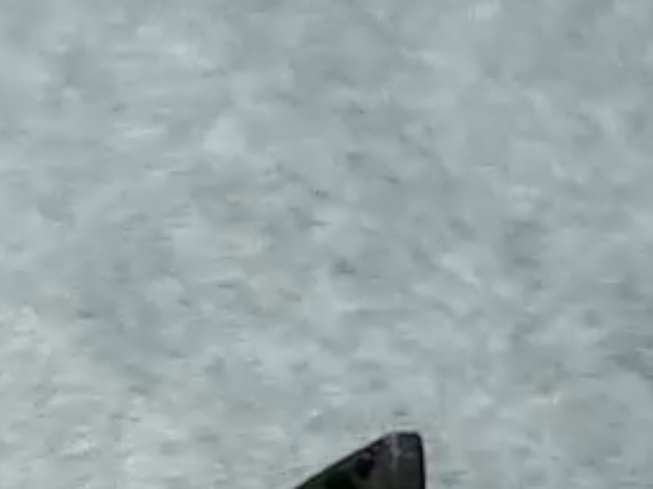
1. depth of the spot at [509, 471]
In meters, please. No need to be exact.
roughly 0.22 meters
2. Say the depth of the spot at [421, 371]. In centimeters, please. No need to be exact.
roughly 22 centimeters
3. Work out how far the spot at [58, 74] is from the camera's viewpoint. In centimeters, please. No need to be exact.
roughly 21 centimeters
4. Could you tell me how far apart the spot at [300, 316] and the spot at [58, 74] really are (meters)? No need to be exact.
roughly 0.06 meters
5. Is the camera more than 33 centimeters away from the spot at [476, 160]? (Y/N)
N
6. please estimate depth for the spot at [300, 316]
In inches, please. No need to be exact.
roughly 9 inches
